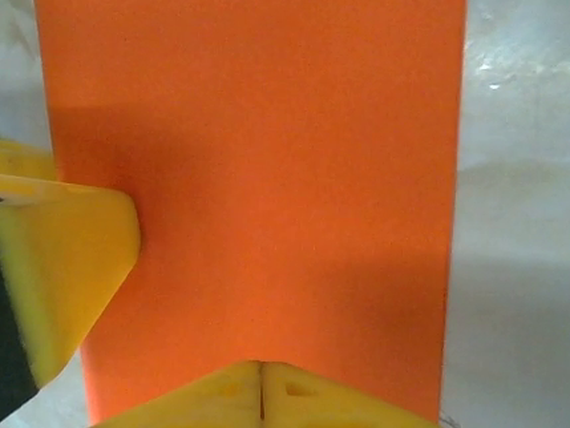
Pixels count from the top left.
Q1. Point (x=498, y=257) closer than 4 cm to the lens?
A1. No.

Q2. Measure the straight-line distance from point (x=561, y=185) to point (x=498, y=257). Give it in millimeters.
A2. Approx. 16 mm.

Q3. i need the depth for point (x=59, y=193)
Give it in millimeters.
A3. Approx. 98 mm.

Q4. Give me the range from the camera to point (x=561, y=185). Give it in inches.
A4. Approx. 3.2 in.

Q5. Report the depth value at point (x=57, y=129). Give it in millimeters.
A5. Approx. 142 mm.

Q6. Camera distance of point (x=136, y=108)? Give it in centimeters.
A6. Approx. 12.4 cm.

